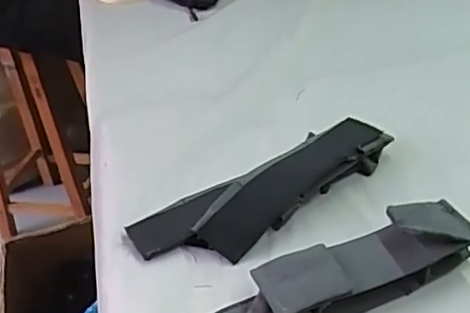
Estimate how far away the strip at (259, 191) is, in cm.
47.4
